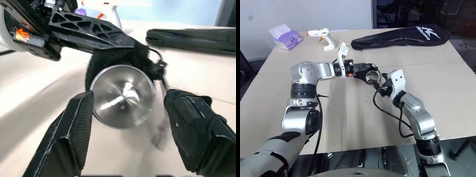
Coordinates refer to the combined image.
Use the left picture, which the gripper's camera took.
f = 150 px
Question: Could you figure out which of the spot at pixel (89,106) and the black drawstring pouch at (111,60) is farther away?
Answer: The black drawstring pouch at (111,60).

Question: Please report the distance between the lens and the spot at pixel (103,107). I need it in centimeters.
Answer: About 12.4 cm.

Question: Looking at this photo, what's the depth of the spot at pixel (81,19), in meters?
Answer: About 0.119 m.

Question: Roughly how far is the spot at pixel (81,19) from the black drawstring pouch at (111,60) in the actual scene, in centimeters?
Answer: About 4.2 cm.

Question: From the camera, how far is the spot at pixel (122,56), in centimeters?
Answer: About 12.7 cm.

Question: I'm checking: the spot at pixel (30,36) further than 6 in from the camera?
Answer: No.

